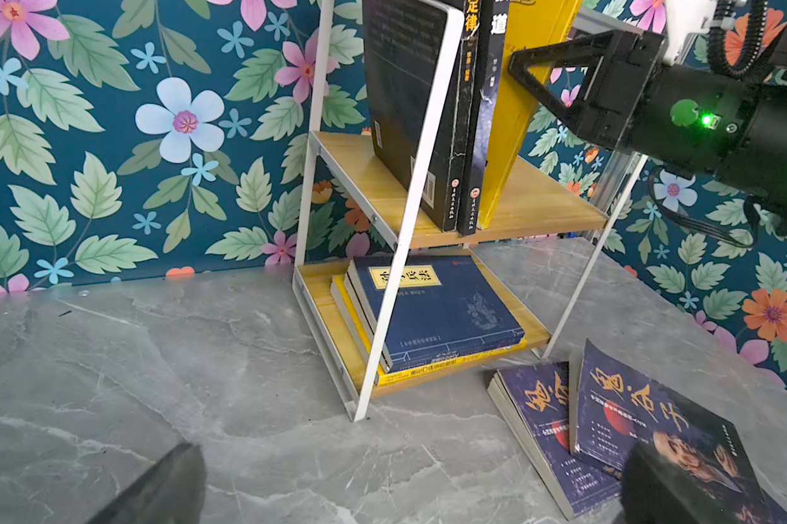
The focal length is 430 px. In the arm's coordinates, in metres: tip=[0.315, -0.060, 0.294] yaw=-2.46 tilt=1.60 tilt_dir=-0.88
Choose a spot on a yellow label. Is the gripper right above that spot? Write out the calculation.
Yellow label: at (416, 274)
Where the gripper would land: below the image
Error right in the image ~ 0.050 m
Error up in the image ~ 0.383 m
Image right, in the arm's axes = (cos(yaw), sin(yaw)) = (cos(-2.46), sin(-2.46)) = (-0.777, -0.630)
Image up, in the arm's axes = (-sin(yaw), cos(yaw)) = (0.630, -0.777)
Move = error right * image right + error up * image up = 0.050 * (-0.777, -0.630) + 0.383 * (0.630, -0.777) = (0.202, -0.329) m
Target = tip + move = (0.315, -0.060) + (0.202, -0.329) = (0.517, -0.389) m
Distance to move = sqrt(0.202**2 + (-0.329)**2) = 0.386 m
Lined up (within 0.02 m)? 0.386 >= 0.02, so no
